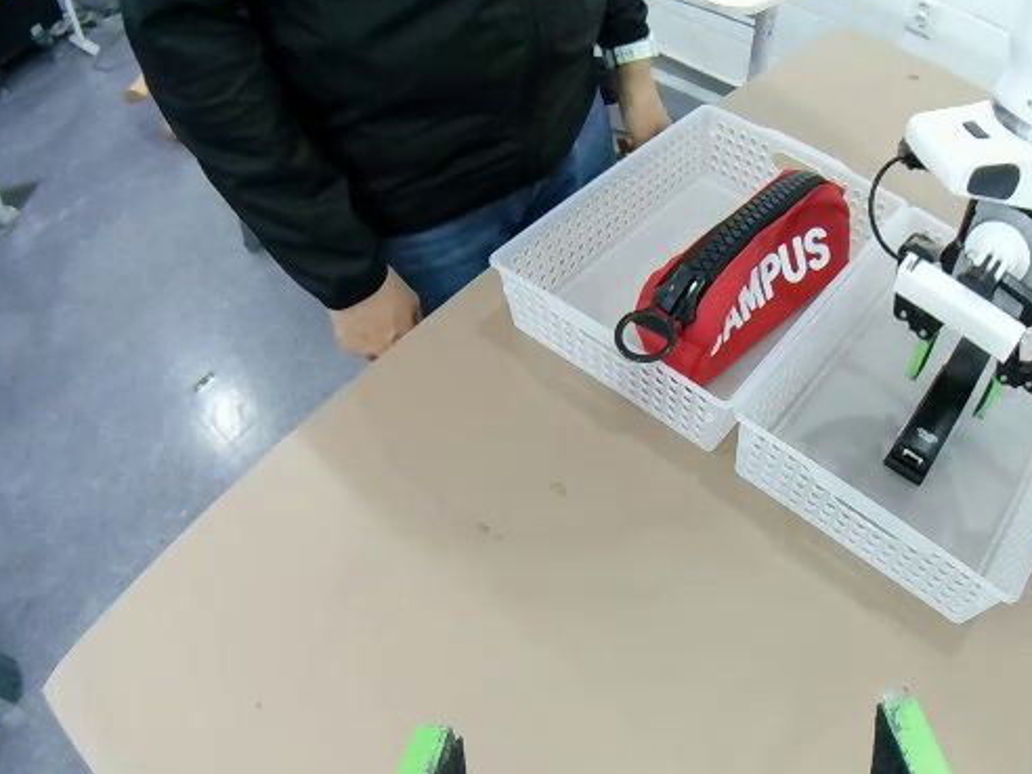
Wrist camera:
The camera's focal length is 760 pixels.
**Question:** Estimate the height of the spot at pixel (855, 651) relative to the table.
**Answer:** 0.000 metres

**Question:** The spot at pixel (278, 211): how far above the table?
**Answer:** 0.101 metres

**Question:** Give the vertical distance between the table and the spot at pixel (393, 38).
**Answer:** 0.198 metres

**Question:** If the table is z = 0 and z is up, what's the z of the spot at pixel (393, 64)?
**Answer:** 0.175 metres

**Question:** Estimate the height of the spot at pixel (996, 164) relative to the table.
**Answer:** 0.253 metres

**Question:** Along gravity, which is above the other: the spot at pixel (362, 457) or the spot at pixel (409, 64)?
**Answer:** the spot at pixel (409, 64)

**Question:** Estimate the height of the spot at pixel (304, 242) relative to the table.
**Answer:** 0.069 metres

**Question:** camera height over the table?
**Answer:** 0.457 metres

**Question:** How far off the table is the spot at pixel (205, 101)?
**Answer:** 0.205 metres

